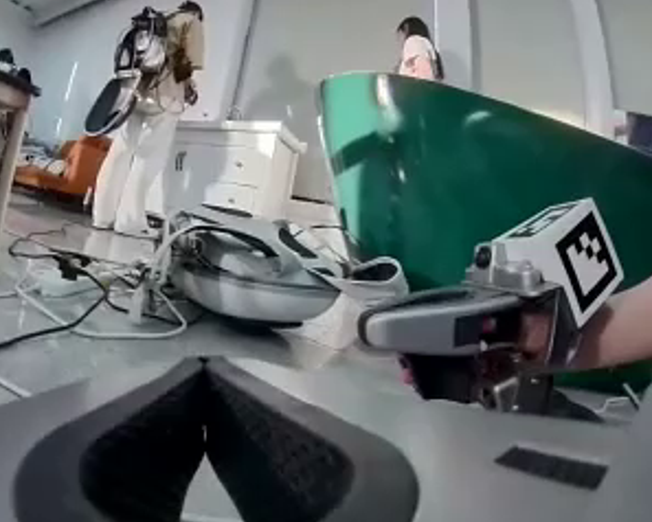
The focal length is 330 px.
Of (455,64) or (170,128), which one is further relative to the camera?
(455,64)

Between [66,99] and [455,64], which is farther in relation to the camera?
[66,99]

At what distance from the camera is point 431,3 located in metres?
2.191

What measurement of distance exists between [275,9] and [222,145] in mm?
1632

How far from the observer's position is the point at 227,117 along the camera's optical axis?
8.110ft

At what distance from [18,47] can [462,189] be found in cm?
575.4

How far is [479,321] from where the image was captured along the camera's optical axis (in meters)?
0.220

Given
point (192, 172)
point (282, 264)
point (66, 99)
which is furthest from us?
point (66, 99)

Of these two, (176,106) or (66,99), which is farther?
(66,99)

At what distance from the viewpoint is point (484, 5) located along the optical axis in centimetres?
206.9

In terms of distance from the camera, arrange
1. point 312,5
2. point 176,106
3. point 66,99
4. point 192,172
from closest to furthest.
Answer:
point 176,106, point 192,172, point 312,5, point 66,99

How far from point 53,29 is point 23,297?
5.277 meters

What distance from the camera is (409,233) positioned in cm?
79.7

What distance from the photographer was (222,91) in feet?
7.860

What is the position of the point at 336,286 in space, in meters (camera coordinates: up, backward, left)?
(-0.049, -0.682, -0.022)

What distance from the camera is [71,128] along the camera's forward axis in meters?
2.794

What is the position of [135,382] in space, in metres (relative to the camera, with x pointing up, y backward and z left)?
(-0.037, -0.083, 0.051)

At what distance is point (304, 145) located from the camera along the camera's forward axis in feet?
7.115

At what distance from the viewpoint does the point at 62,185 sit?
1939 millimetres

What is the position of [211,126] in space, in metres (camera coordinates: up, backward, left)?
(0.832, -1.850, 0.670)

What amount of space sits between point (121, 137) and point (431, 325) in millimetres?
1902

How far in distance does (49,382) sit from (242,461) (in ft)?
1.143

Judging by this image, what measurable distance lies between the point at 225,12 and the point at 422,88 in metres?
2.689
